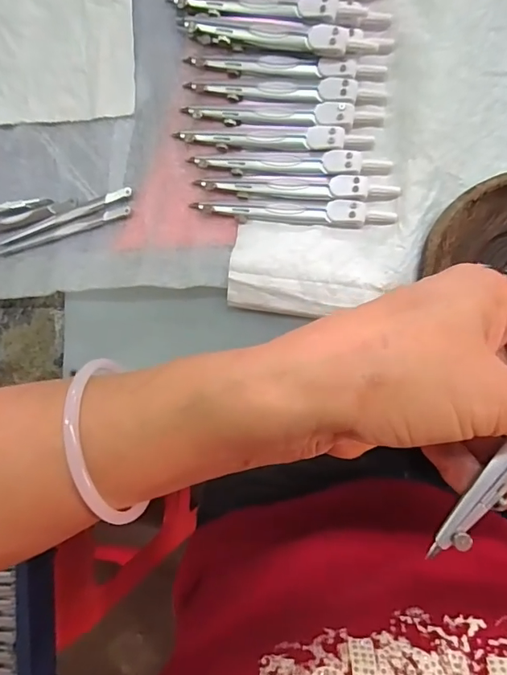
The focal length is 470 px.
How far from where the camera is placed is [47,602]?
514mm

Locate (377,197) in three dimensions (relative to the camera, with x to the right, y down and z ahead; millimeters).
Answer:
(78, -88, 299)

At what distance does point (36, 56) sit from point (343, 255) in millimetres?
260

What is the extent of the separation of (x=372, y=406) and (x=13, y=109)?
1.113ft

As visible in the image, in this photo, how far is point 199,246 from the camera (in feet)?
1.021

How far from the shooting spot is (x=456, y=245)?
0.935 ft

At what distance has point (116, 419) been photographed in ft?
0.521

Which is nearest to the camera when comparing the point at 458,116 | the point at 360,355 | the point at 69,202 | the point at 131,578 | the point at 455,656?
the point at 360,355

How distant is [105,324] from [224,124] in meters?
0.155

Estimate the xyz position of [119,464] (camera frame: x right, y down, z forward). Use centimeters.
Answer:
(-4.6, 4.4, 16.2)

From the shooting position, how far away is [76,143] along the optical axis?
0.335 m

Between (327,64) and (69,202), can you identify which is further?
(69,202)

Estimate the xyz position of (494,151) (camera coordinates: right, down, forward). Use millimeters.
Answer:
(146, -113, 286)

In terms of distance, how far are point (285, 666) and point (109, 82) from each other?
352 mm

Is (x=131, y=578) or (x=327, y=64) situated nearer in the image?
(x=327, y=64)

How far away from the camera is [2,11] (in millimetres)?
339

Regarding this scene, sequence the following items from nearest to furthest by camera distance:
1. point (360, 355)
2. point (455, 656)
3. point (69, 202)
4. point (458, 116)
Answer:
point (360, 355), point (455, 656), point (458, 116), point (69, 202)

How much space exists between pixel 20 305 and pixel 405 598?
30.6 centimetres

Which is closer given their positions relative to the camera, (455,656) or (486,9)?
(455,656)

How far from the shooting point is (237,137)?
1.031 feet

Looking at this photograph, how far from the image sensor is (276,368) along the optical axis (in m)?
0.147

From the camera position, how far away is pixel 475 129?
284 millimetres

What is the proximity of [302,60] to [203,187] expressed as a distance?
0.102 meters
